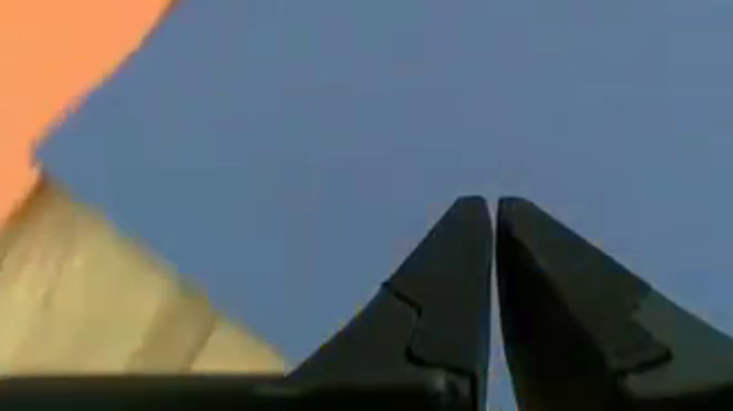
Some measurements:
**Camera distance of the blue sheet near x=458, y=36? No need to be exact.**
28 cm.

